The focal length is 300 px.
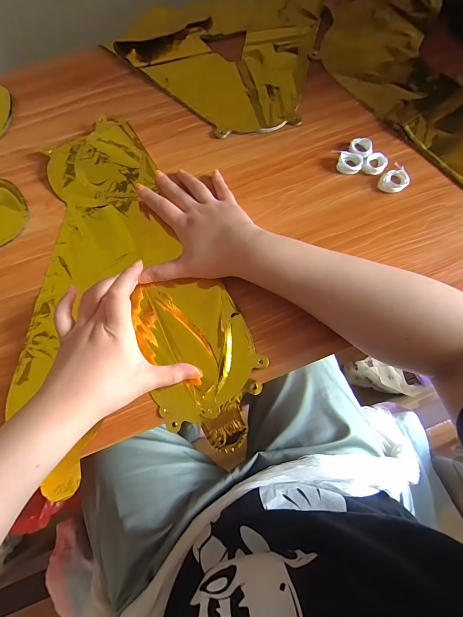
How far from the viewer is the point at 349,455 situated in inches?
18.23

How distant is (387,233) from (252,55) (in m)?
0.335

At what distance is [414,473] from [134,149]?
0.645 metres

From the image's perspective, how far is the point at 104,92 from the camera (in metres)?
0.439

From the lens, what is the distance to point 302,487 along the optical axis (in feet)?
1.400

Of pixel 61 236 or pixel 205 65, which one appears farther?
pixel 205 65

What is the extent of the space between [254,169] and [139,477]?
1.606 feet

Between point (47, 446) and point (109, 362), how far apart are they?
80 millimetres

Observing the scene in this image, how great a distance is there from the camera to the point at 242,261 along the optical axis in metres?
0.308

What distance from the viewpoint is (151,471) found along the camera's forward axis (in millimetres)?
490

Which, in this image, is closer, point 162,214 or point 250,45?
point 162,214

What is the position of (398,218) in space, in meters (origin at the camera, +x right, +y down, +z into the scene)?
(0.205, -0.110, 0.373)

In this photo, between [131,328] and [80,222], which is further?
[80,222]

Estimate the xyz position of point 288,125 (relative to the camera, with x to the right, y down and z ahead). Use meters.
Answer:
(0.078, -0.251, 0.416)

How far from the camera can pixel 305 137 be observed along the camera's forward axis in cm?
41.0

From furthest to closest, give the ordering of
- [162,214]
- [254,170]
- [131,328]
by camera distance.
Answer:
1. [254,170]
2. [162,214]
3. [131,328]

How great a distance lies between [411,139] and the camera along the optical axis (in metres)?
0.405

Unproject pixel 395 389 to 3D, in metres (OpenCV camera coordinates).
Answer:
(0.449, 0.221, 0.834)

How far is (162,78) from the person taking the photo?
432mm

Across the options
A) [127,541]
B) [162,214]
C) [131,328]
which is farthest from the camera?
[127,541]

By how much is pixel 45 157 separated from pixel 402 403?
1.003 m

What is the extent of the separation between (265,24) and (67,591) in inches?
37.10

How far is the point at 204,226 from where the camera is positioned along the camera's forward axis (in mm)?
334
